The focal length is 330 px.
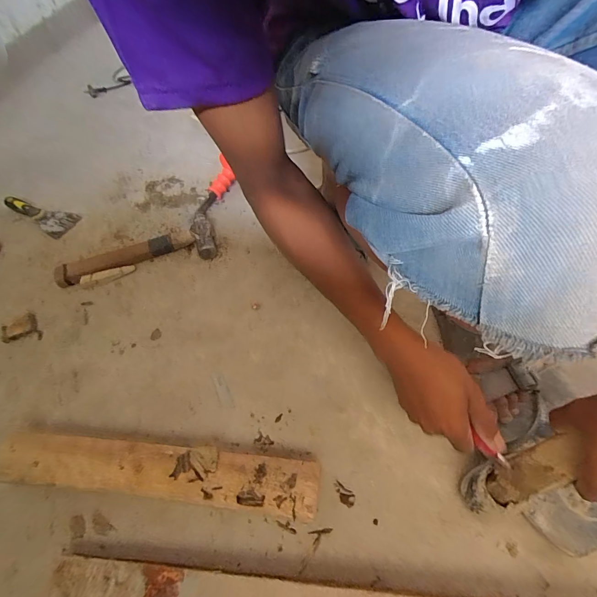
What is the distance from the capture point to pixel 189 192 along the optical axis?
766 millimetres

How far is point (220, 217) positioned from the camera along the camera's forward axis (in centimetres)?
71.2

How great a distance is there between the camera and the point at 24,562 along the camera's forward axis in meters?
0.397

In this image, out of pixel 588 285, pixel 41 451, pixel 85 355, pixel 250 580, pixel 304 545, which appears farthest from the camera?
pixel 85 355

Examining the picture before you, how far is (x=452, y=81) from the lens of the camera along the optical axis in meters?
0.169

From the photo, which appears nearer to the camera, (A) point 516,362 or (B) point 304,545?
(B) point 304,545

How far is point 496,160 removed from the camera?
5.57 inches

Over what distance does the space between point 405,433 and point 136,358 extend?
0.421 meters

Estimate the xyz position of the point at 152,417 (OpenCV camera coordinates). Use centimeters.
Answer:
(-21.0, 17.1, 48.1)

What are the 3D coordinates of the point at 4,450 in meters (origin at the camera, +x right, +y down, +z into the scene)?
(-0.377, 0.195, 0.429)

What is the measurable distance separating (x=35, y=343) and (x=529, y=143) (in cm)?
70.1

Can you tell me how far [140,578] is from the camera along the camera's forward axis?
35.1cm

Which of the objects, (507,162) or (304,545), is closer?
(507,162)

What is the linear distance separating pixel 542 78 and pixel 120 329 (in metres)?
0.607

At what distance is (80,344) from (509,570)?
2.164ft

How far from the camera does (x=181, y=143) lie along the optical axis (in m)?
0.870

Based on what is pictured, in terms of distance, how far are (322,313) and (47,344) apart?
1.522 ft

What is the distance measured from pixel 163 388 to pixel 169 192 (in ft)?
1.552

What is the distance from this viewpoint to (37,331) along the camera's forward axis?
581 mm

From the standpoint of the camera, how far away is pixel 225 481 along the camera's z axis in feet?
1.291

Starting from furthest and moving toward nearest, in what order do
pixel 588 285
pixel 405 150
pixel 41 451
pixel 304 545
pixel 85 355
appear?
1. pixel 85 355
2. pixel 41 451
3. pixel 304 545
4. pixel 405 150
5. pixel 588 285

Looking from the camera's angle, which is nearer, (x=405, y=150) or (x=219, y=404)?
(x=405, y=150)

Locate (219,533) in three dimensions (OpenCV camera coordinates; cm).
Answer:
(-9.4, 28.2, 40.0)
